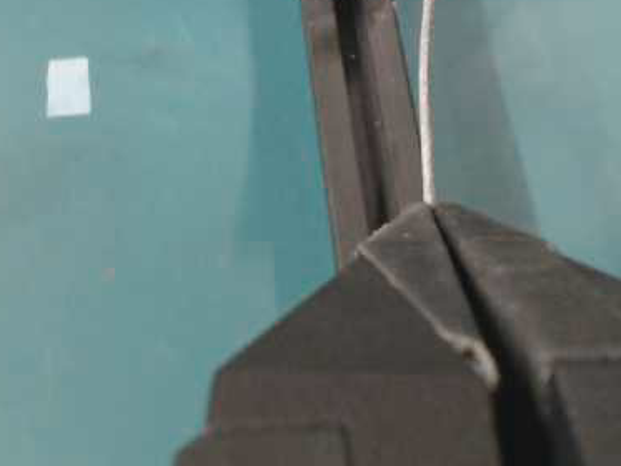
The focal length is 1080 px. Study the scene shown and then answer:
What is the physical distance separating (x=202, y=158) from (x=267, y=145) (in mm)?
16

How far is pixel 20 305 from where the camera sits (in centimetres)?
24.0

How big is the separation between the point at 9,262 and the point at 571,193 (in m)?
0.129

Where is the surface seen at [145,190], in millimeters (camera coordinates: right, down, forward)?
(-39, -10, 254)

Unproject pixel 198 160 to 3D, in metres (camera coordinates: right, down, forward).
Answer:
(-0.027, -0.017, 0.258)

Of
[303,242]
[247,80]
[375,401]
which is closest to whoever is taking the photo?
[375,401]

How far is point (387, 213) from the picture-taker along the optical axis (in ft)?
0.677

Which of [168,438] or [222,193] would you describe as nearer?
[168,438]

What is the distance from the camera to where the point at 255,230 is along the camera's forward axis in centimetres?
24.7

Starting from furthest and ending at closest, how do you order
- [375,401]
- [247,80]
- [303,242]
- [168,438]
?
[247,80], [303,242], [168,438], [375,401]

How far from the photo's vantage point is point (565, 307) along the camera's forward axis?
0.328 ft

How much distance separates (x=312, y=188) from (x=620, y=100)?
0.078m

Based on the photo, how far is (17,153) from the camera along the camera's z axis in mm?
261

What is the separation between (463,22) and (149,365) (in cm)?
11.8

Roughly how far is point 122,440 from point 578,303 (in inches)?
5.62

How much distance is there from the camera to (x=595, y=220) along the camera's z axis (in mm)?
244

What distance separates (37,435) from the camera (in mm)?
225

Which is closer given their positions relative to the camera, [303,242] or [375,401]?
[375,401]

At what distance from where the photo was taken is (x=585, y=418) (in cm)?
8.0

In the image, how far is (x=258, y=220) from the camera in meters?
0.248

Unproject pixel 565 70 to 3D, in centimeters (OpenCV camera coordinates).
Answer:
(6.3, -4.0, 26.6)

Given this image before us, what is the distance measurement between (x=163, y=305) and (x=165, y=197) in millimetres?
28

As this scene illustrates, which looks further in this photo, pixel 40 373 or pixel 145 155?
pixel 145 155
